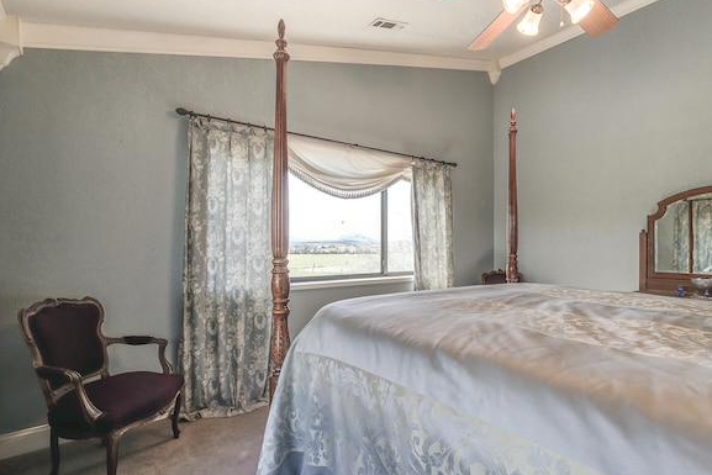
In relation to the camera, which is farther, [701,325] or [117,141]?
[117,141]

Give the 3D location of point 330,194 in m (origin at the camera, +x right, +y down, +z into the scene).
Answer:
(-0.22, -0.37, 3.60)

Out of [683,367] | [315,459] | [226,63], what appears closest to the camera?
[683,367]

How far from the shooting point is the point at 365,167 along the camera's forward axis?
375 centimetres

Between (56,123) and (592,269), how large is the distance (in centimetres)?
419

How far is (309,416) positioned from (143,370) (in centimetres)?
173

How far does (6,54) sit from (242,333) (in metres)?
2.22

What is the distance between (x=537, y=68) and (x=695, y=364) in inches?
153

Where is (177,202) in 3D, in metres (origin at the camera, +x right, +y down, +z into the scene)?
(-1.27, -0.25, 2.98)

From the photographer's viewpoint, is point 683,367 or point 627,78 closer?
point 683,367

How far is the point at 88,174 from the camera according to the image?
8.90ft

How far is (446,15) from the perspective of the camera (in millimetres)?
3128

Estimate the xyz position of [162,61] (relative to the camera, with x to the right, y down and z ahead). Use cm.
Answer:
(-135, -123, 294)

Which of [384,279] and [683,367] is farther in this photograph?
[384,279]

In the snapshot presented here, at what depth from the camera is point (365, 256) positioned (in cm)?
397

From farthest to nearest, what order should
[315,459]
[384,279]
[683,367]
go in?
[384,279]
[315,459]
[683,367]

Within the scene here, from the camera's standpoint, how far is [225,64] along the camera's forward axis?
3.15 meters

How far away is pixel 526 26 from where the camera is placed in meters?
2.20

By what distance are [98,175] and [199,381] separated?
5.02ft

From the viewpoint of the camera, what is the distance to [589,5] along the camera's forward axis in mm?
1999

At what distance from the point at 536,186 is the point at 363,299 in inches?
116

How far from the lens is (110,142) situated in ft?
9.12

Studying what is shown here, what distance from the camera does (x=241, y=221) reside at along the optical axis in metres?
3.09
